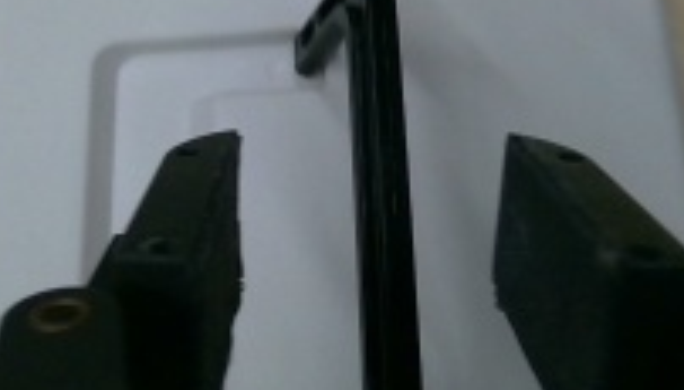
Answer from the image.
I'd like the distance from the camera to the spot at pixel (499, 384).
Its depth is about 16.6 centimetres.
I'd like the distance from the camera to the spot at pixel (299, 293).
Its depth is about 17.2 centimetres.
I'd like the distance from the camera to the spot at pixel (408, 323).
Its depth is about 11.8 centimetres.
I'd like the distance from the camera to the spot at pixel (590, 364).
Its depth is about 7.7 centimetres.
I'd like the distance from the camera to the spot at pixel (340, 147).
Its depth is about 17.8 centimetres.
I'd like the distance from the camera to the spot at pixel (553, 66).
Its depth is about 17.9 centimetres.
